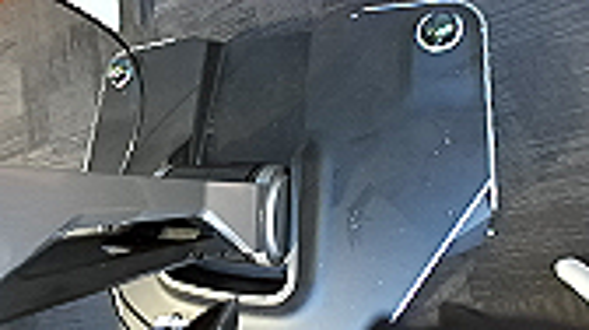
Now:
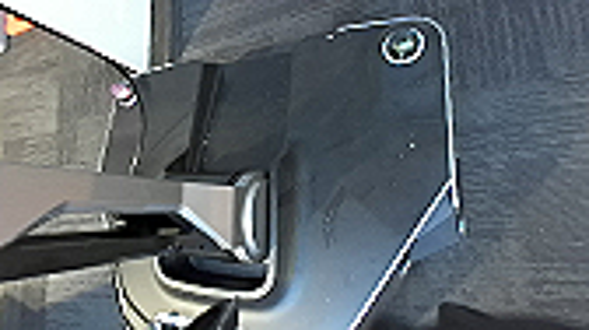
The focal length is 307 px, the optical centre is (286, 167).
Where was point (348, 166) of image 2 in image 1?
[376, 162]
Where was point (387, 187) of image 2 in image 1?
[419, 186]
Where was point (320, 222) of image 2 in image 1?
[345, 222]
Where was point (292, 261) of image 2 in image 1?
[314, 264]
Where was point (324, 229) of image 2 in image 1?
[348, 230]
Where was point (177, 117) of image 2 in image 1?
[177, 100]
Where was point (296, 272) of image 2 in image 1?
[317, 275]
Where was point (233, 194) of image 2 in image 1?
[256, 194]
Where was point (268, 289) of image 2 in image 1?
[289, 293]
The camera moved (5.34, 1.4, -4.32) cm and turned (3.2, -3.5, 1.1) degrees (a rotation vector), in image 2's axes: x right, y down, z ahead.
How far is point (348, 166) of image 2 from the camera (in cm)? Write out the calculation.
In image 1: (376, 162)
Lens distortion: small
With the camera's turn undone = (376, 162) rotated by (-3.2, 3.5, -1.1) degrees = (397, 177)
Parallax in x = 397 − 348 = 49 px
Pixels from centre = 397 − 286 = 111 px
Depth = (focal length × move right − pixels from centre × move ahead) ÷ parallax = (307 × 5.34 − 111 × (-4.32)) ÷ 49 = (1639.38 − (-479.52)) ÷ 49 = 2118.9 ÷ 49 = 43.2 cm
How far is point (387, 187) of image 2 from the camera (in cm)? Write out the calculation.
In image 1: (419, 186)
Lens distortion: small
With the camera's turn undone = (419, 186) rotated by (-3.2, 3.5, -1.1) degrees = (443, 201)
Parallax in x = 443 − 387 = 56 px
Pixels from centre = 443 − 286 = 157 px
Depth = (focal length × move right − pixels from centre × move ahead) ÷ parallax = (307 × 5.34 − 157 × (-4.32)) ÷ 56 = (1639.38 − (-678.24)) ÷ 56 = 2317.62 ÷ 56 = 41.4 cm
